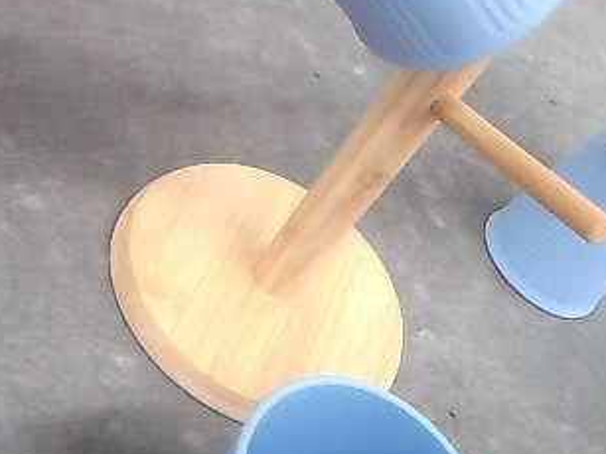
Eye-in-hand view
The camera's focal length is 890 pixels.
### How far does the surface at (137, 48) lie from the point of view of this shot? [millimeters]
512mm.

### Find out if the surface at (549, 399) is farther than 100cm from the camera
No.

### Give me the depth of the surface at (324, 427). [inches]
11in.

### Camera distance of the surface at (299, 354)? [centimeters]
41cm.

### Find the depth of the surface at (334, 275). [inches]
18in.

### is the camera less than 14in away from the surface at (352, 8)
Yes.

